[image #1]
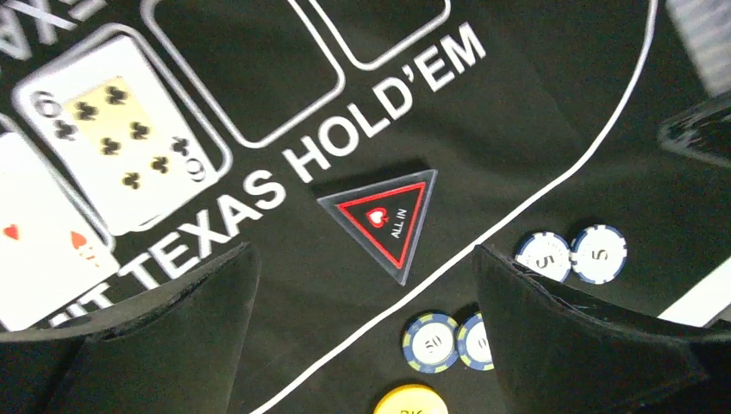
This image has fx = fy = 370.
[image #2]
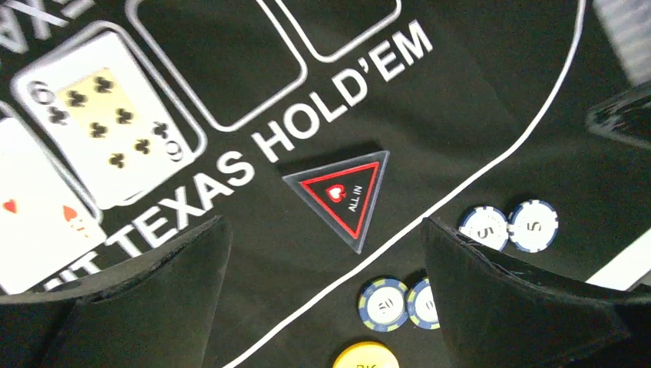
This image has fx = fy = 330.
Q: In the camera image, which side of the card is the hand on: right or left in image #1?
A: Right.
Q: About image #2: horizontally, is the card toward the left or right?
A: Left.
